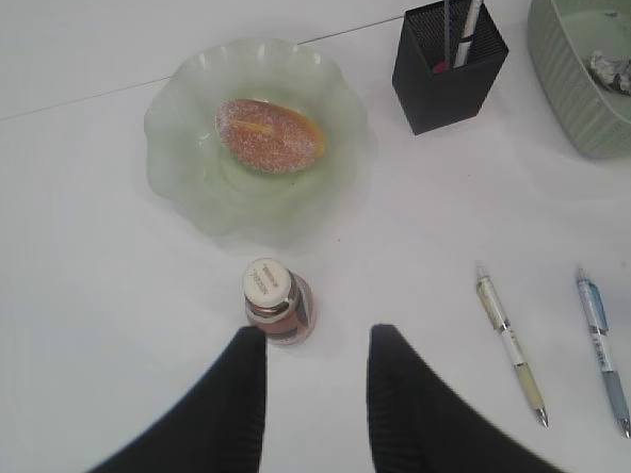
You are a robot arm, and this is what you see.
Q1. From the camera, how far is pixel (188, 71) (inches)? A rough figure will do. Number only.
A1. 21

Q2. Pixel (503, 70) and pixel (567, 422): which is further from the camera?
A2. pixel (503, 70)

Q3. How far is pixel (512, 112) from where the picture was taken (inches)? A rough figure will do. Number only.
A3. 22

Q4. Could you estimate how far pixel (261, 221) is from the camera (inches)? A rough figure will do. Number only.
A4. 20

Q5. Estimate the distance from the camera to pixel (201, 201). (Unit: inches) A rough figure will do. Number only.
A5. 20

Q6. How much distance separates the camera from pixel (402, 99) (inches)? A rough figure will do. Number only.
A6. 22

